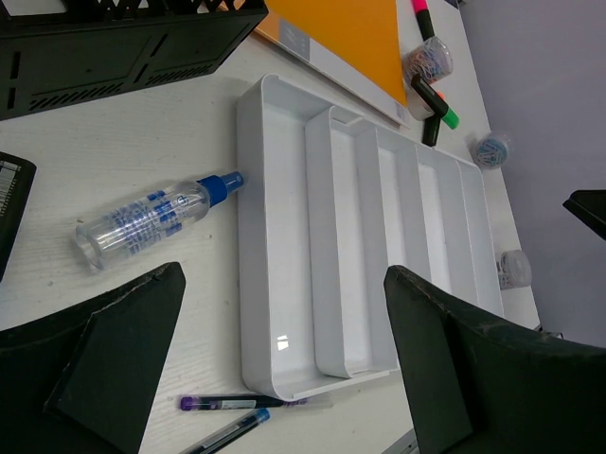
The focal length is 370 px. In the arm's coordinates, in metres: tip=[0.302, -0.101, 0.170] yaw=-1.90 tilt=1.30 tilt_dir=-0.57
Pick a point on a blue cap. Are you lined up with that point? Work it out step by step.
Blue cap: pixel (220, 186)
Going straight down, the gripper lands at: (149, 305)
Error right in the image ≈ 0.033 m
Error up in the image ≈ 0.090 m
Image right, in the arm's axes = (cos(yaw), sin(yaw)) = (cos(-1.90), sin(-1.90)) = (-0.323, -0.946)
Image up, in the arm's axes = (-sin(yaw), cos(yaw)) = (0.946, -0.323)
Move = error right × image right + error up × image up = 0.033 × (-0.323, -0.946) + 0.090 × (0.946, -0.323) = (0.074, -0.060) m
Target = tip + move = (0.302, -0.101) + (0.074, -0.060) = (0.376, -0.161) m
Distance to move = √(0.074² + (-0.060)²) = 0.095 m
Lined up (within 0.02 m)? 0.095 ≥ 0.02, so no
